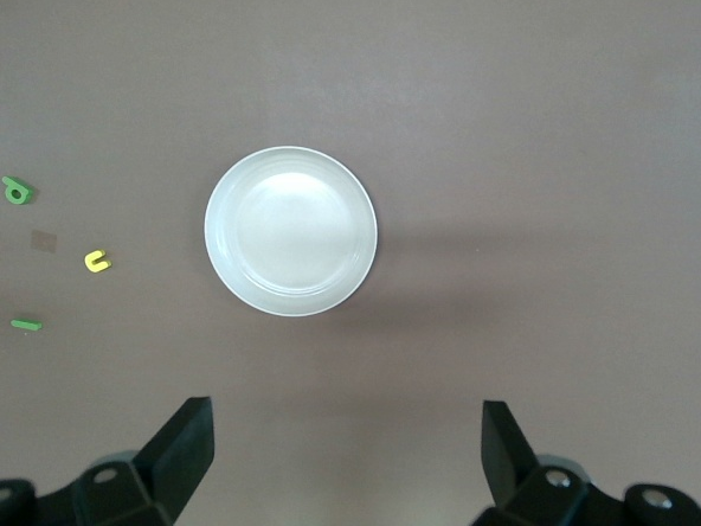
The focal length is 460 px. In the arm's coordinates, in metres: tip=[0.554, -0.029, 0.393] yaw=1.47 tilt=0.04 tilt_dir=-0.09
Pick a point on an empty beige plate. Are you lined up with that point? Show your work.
Empty beige plate: at (290, 230)
Where the gripper would land: (369, 245)
Offset right in the image ~ -0.093 m
Offset up in the image ~ 0.017 m
Image right, in the arm's axes = (cos(yaw), sin(yaw)) = (cos(1.47), sin(1.47)) = (0.101, 0.995)
Image up, in the arm's axes = (-sin(yaw), cos(yaw)) = (-0.995, 0.101)
Move = offset right * image right + offset up * image up = -0.093 * (0.101, 0.995) + 0.017 * (-0.995, 0.101) = (-0.026, -0.091) m
Goal = tip + move = (0.554, -0.029) + (-0.026, -0.091) = (0.528, -0.120) m
Length of the move = sqrt((-0.026)**2 + (-0.091)**2) = 0.095 m
Lined up (within 0.02 m)? 0.095 >= 0.02, so no
